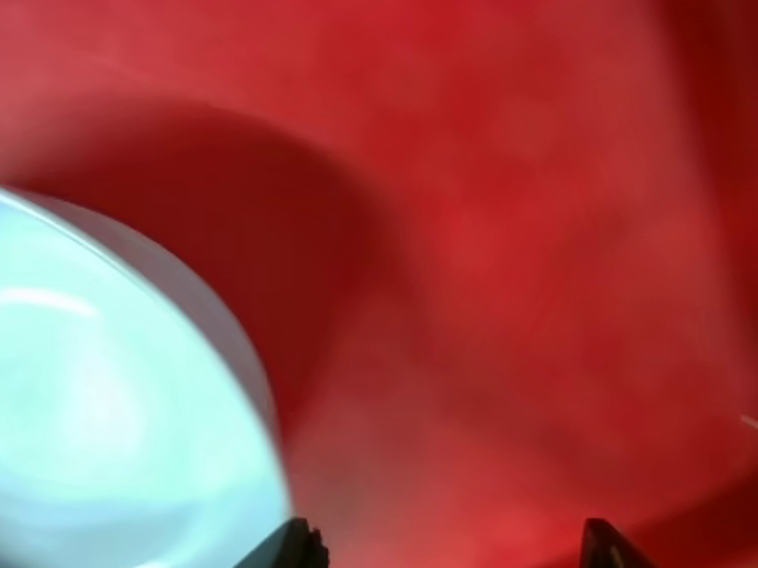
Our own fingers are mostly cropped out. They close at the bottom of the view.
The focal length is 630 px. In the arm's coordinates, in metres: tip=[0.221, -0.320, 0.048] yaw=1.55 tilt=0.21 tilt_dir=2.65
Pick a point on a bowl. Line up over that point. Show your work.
Bowl: at (48, 426)
Going straight down, the gripper lands at: (426, 413)
Error right in the image: about -0.081 m
Error up in the image: about 0.002 m
Image right, in the arm's axes = (cos(yaw), sin(yaw)) = (cos(1.55), sin(1.55)) = (0.021, 1.000)
Image up, in the arm's axes = (-sin(yaw), cos(yaw)) = (-1.000, 0.021)
Move = error right * image right + error up * image up = -0.081 * (0.021, 1.000) + 0.002 * (-1.000, 0.021) = (-0.004, -0.081) m
Target = tip + move = (0.221, -0.320) + (-0.004, -0.081) = (0.217, -0.401) m
Length of the move = sqrt((-0.004)^2 + (-0.081)^2) = 0.081 m
Lined up to begin with (within 0.02 m)? 0.081 >= 0.02, so no
